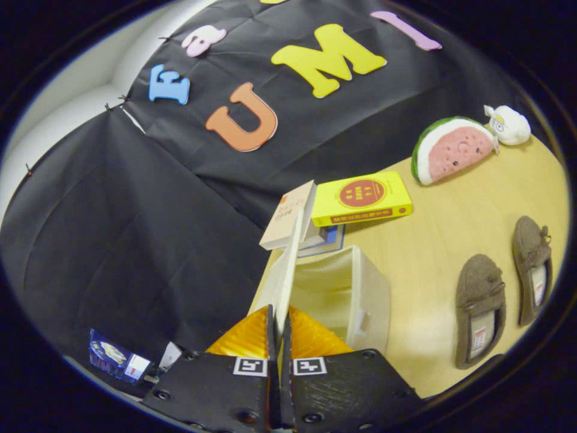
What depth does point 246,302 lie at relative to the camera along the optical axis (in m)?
0.991

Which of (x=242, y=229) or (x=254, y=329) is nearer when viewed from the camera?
(x=254, y=329)

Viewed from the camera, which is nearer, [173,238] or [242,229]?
[173,238]

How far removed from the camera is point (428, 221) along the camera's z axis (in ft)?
1.214

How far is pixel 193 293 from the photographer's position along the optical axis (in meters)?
0.864

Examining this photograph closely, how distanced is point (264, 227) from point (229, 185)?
0.354m

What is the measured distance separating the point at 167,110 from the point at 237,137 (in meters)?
0.567

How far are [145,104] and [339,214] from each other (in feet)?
4.756

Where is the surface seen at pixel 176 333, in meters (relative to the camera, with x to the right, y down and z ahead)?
(-0.609, 0.731, 0.726)

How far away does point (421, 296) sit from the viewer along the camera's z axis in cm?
26.1

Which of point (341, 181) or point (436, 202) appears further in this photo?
point (341, 181)

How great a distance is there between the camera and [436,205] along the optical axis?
37.8 cm

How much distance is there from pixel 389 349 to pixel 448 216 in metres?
0.345

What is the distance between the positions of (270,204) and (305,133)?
1.588ft

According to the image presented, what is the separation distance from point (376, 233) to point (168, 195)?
1.014 m

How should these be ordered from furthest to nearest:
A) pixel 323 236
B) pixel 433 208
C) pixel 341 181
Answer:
pixel 341 181, pixel 323 236, pixel 433 208

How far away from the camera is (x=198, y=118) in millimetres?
842

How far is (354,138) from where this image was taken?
69.8 centimetres

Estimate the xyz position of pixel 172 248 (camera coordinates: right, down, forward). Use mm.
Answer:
(-605, 191, 873)

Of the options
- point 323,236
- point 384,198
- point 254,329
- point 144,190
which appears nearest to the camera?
point 254,329

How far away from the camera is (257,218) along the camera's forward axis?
1.137 metres

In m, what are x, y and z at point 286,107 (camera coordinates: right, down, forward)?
(-0.004, -0.534, 0.702)

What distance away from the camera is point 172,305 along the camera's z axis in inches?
30.63
